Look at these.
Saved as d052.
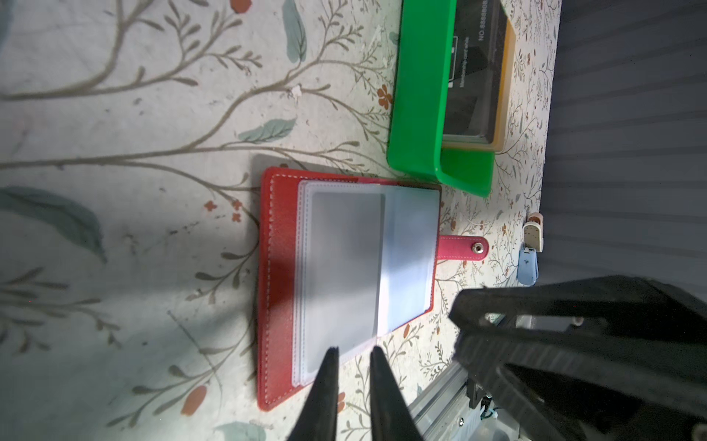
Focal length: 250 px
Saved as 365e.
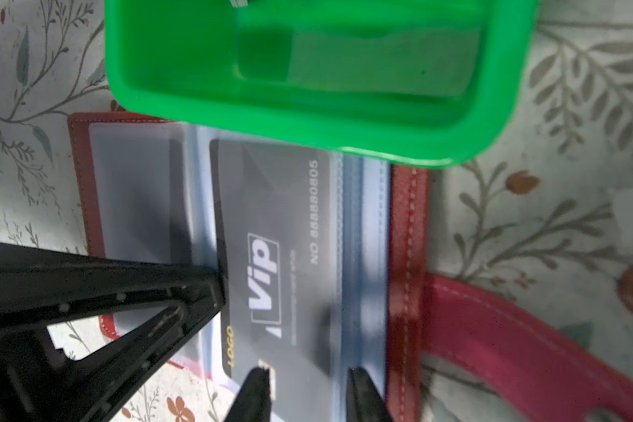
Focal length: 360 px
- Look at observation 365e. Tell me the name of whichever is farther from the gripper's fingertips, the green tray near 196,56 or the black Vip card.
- the green tray
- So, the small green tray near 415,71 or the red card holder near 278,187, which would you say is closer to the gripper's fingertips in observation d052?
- the red card holder
